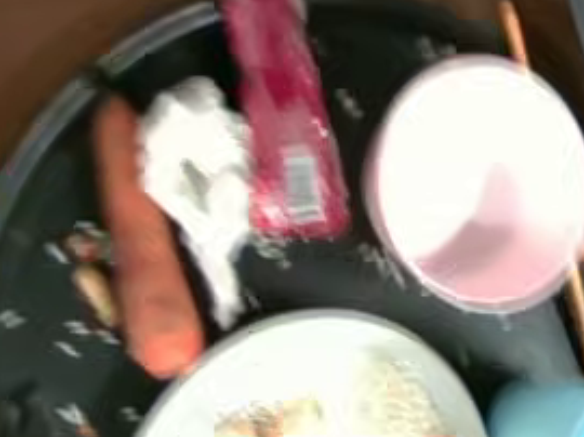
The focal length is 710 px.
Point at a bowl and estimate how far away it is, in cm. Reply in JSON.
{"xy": [479, 182], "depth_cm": 39.2}
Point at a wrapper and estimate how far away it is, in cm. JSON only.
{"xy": [273, 98], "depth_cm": 33.0}
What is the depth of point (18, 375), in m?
0.30
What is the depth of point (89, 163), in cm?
31.7
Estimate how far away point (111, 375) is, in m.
0.31
